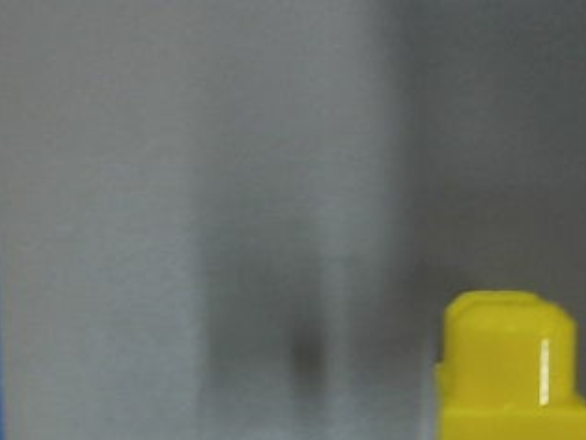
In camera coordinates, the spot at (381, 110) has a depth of 22.6 centimeters.
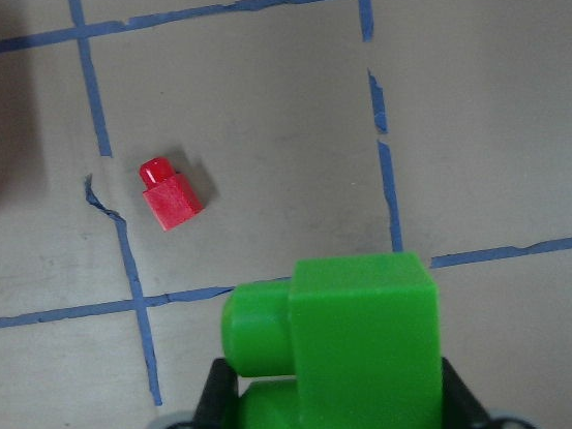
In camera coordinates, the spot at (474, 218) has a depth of 41.8 centimeters.
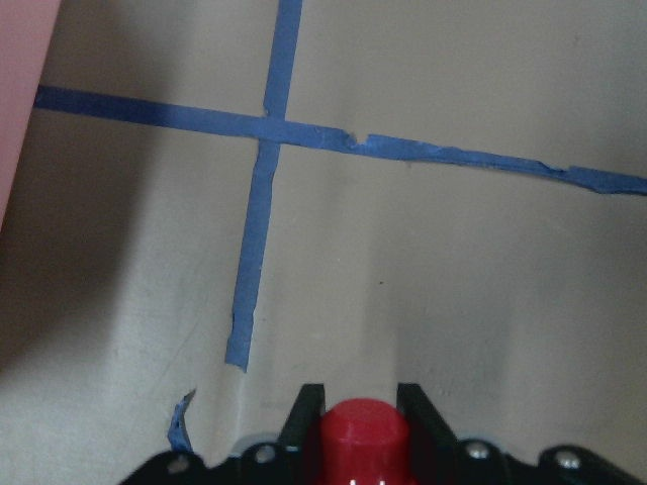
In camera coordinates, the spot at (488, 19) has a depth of 20.2 centimeters.
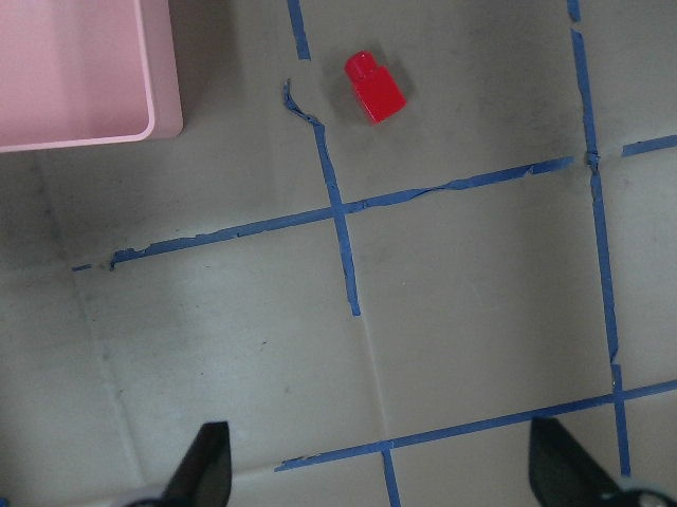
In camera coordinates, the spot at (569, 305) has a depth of 47.1 centimeters.
